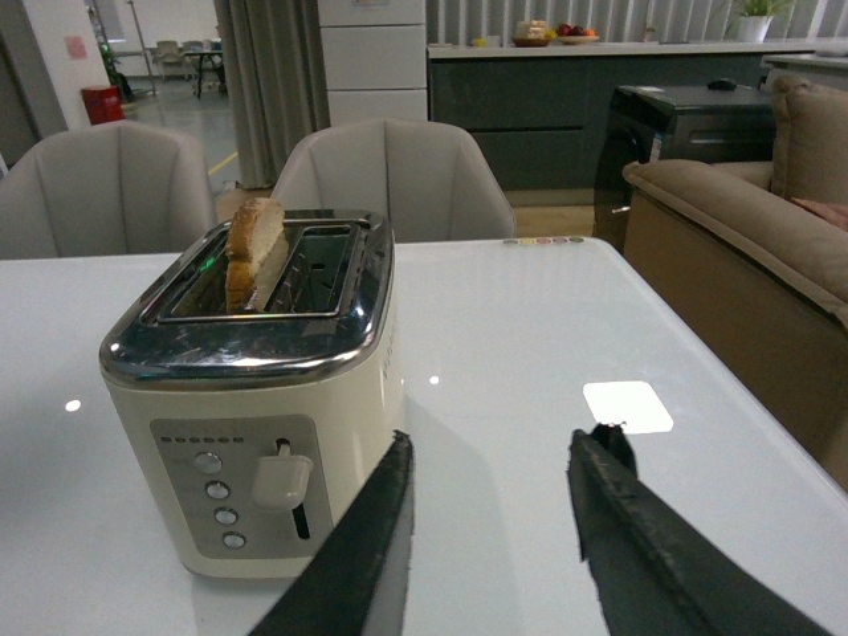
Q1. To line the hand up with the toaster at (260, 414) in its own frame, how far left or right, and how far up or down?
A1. Left: 90 mm; down: 99 mm.

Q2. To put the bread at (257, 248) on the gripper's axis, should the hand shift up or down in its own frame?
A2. Down.

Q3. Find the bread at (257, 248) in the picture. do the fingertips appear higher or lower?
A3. Lower.

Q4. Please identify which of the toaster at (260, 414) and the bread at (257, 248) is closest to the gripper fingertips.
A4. The toaster.

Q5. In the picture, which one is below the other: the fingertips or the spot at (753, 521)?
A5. The spot at (753, 521).

